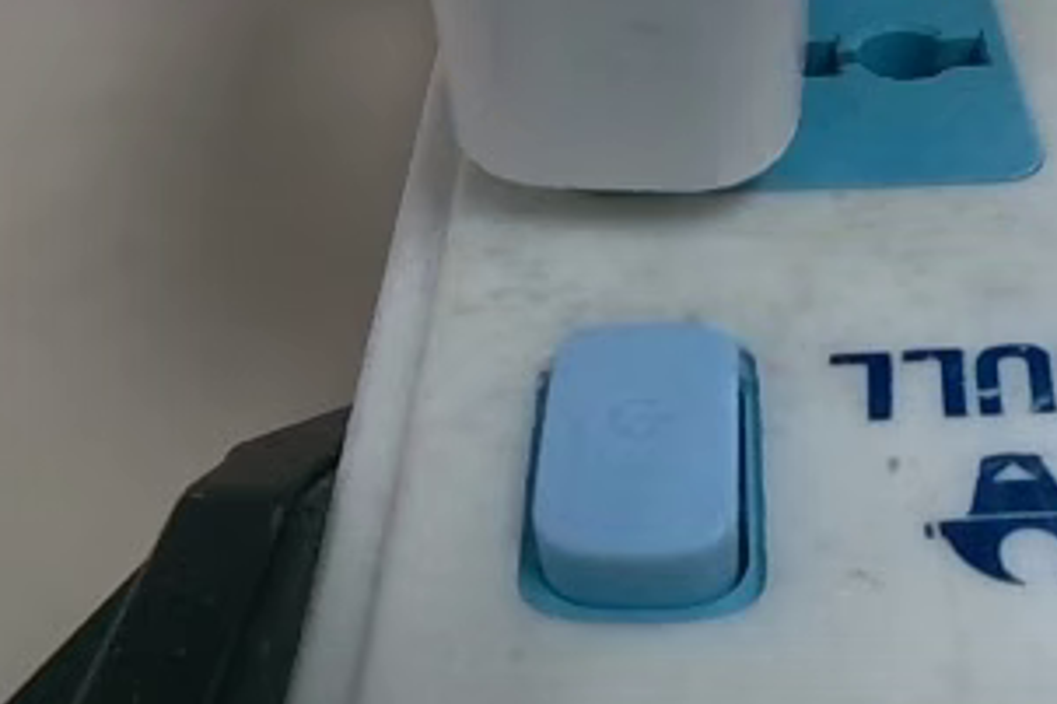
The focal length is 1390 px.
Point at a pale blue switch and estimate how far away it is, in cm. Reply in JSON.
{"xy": [635, 492], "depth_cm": 7.2}
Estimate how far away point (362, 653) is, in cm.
7.0
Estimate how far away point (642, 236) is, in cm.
9.0
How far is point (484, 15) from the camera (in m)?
0.077
